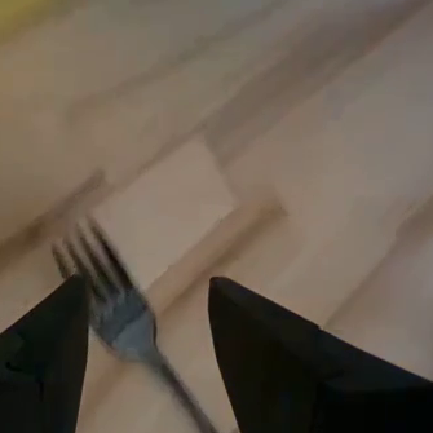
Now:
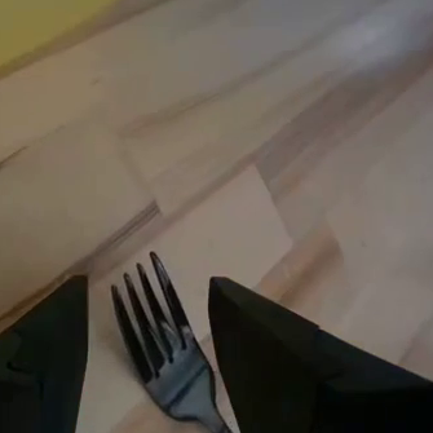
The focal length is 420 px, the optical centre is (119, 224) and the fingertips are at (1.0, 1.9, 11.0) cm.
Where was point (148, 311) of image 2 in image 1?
[90, 264]
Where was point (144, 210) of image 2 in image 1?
[88, 179]
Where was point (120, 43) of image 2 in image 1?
[70, 28]
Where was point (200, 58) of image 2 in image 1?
[150, 35]
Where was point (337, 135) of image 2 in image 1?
[292, 99]
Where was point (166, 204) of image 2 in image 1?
[111, 174]
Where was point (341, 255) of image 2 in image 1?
[286, 216]
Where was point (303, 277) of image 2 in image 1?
[244, 235]
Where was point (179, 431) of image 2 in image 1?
[122, 365]
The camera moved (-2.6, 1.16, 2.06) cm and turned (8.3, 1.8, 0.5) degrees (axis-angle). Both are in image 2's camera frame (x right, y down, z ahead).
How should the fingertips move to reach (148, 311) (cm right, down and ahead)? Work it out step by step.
Match in image 1: (90, 264)
Lens distortion: small
Corrected for the turn = (90, 264) rotated by (-8.3, -1.8, -0.5) degrees = (76, 327)
Shift in x = 76 - 148 = -72 px
Pixels from centre = 76 - 119 = -43 px
Depth = (focal length * move right - pixels from centre * move ahead) / shift = (420 * (-2.6) - (-43) * 2.06) / (-72) = (-1092 - (-88.58)) / (-72) = -1003.42 / (-72) = 13.9 cm
Right of the camera = (x - centre x) * depth / focal length = (148 - 119) * 13.9 / 420 = 1.0 cm
Down from the camera = (y - centre y) * depth / focal length = (311 - 224) * 13.9 / 420 = 2.9 cm
Offset = (right, down, depth) - fingertips = (1.0, 2.9, 13.9) - (1.0, 1.9, 11.0) = (0.0, 1.0, 2.9) cm
Would the fingertips close on that exact spot? no
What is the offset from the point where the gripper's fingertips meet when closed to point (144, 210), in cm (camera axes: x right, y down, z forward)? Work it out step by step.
Match in image 1: (88, 179)
Lens distortion: small
Corrected for the turn = (88, 179) rotated by (-8.3, -1.8, -0.5) degrees = (75, 240)
Shift in x = 75 - 144 = -69 px
Pixels from centre = 75 - 119 = -44 px
Depth = (focal length * move right - pixels from centre * move ahead) / shift = (420 * (-2.6) - (-44) * 2.06) / (-69) = (-1092 - (-90.64)) / (-69) = -1001.36 / (-69) = 14.5 cm
Right of the camera = (x - centre x) * depth / focal length = (144 - 119) * 14.5 / 420 = 0.9 cm
Down from the camera = (y - centre y) * depth / focal length = (210 - 224) * 14.5 / 420 = -0.5 cm
Offset = (right, down, depth) - fingertips = (0.9, -0.5, 14.5) - (1.0, 1.9, 11.0) = (-0.1, -2.4, 3.5) cm
Would the fingertips close on that exact spot? no
